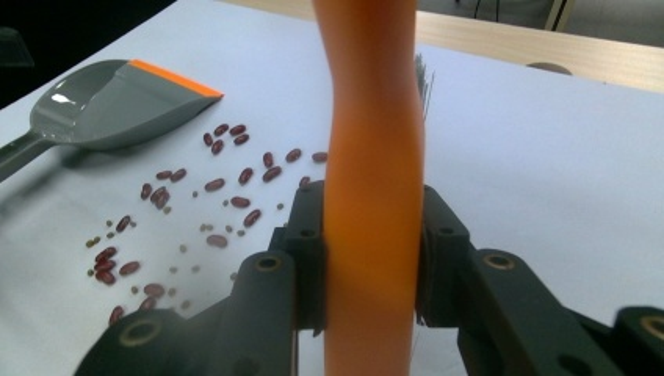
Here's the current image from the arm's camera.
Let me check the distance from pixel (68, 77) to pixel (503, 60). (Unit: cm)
Approx. 49.2 cm.

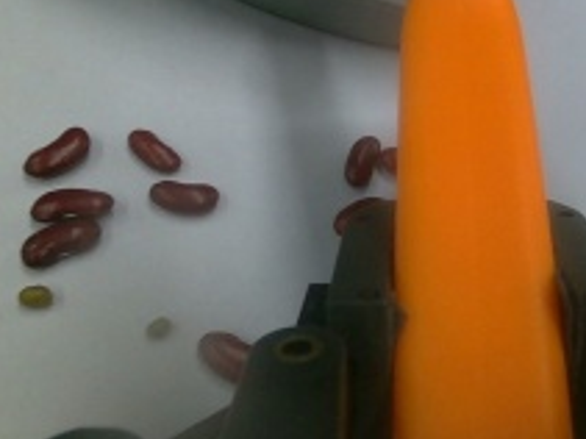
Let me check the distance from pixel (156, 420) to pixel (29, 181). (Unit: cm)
Approx. 6.3 cm.

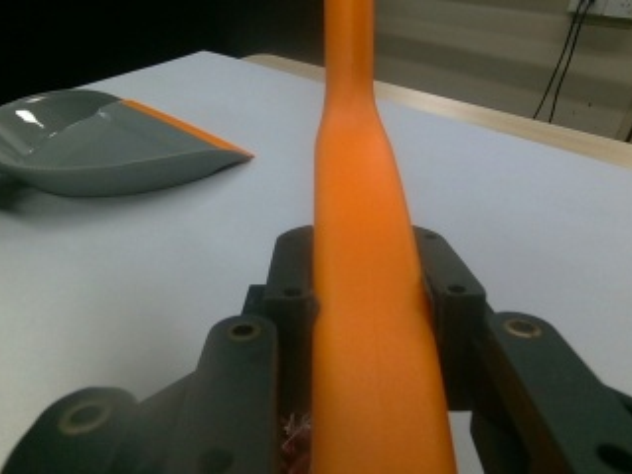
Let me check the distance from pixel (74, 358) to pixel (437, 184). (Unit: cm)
Approx. 23.4 cm.

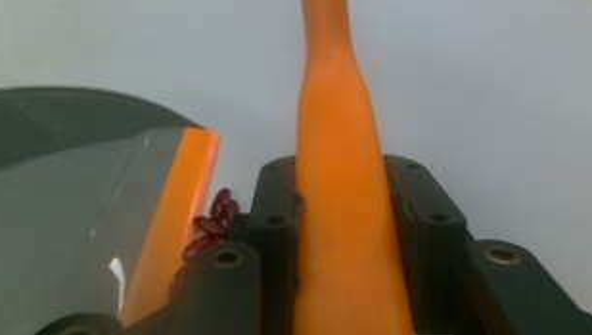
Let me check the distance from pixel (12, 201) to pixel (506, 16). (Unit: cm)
Approx. 30.2 cm.

